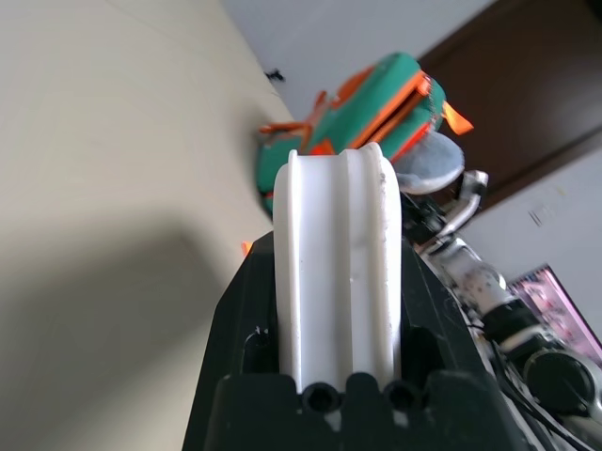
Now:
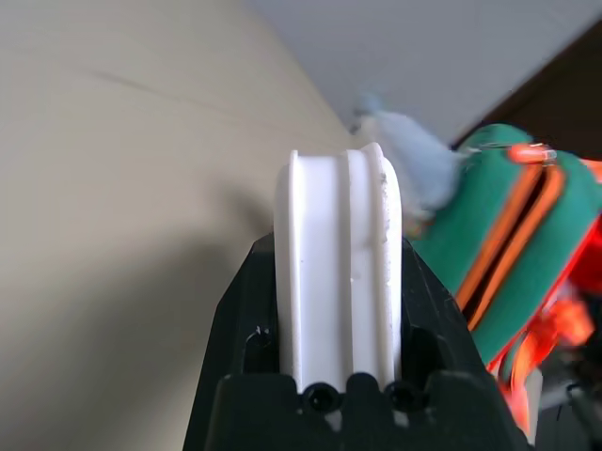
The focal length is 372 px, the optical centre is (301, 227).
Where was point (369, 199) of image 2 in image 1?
moved
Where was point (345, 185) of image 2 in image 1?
moved
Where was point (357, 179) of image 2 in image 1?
moved
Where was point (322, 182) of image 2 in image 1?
moved
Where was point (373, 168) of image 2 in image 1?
moved
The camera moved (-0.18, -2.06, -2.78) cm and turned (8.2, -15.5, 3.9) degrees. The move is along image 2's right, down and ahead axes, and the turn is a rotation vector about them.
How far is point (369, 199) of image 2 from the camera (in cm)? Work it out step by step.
Match in image 1: it moved, so can't triangulate
Depth ≈ 8.3 cm
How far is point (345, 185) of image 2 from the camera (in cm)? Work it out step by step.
Match in image 1: it moved, so can't triangulate
Depth ≈ 8.5 cm
